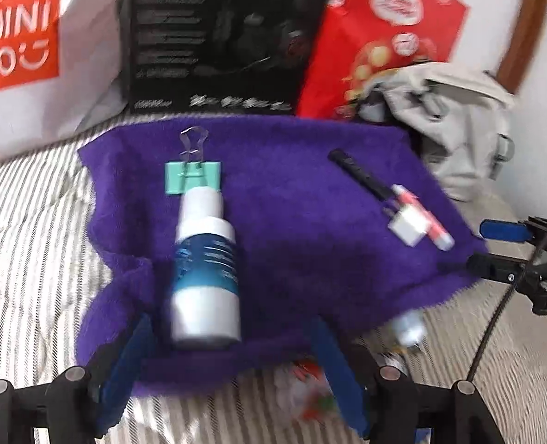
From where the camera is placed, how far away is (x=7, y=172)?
0.635 feet

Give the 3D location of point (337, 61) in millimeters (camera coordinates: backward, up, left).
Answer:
(-299, 193, -83)

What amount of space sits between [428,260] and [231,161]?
0.21 m

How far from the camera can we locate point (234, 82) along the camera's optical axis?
0.984 ft

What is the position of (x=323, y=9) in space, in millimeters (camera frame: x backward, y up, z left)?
(-252, 239, -66)

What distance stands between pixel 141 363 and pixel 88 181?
0.20m

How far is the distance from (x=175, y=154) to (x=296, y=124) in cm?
12.7

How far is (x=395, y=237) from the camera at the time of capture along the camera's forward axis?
25.8cm

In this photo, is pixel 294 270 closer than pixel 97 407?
No

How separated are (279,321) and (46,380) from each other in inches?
6.18

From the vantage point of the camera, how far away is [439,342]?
20.0 centimetres

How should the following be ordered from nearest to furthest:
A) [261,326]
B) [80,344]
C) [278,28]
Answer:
[80,344] → [261,326] → [278,28]

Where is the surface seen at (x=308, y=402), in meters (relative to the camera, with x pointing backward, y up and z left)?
(-0.122, -0.090, -0.020)

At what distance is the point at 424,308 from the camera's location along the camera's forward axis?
218 millimetres

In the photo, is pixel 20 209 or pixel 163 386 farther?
pixel 20 209

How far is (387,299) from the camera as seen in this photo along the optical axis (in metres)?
0.21

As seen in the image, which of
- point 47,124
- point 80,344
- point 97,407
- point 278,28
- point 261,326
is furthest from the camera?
point 278,28

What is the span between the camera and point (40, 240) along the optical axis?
166mm

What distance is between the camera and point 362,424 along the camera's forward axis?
6.2 cm

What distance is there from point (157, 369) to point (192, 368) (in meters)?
0.02

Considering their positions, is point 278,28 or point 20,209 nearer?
point 20,209

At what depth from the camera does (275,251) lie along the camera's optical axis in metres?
0.21

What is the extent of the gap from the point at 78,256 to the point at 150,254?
0.06 m
